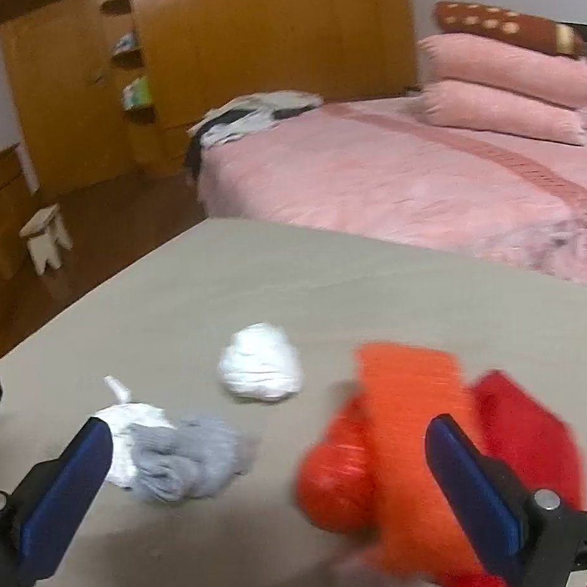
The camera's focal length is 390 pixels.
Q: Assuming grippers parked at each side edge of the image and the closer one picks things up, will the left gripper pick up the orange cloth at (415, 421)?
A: No
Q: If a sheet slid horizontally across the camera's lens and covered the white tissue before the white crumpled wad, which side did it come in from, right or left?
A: Left
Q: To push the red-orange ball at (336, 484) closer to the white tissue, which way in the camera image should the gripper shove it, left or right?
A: Left
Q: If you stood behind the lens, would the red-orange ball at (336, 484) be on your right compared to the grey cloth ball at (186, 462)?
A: Yes
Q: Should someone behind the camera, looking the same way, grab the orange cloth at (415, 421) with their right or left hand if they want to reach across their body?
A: Left
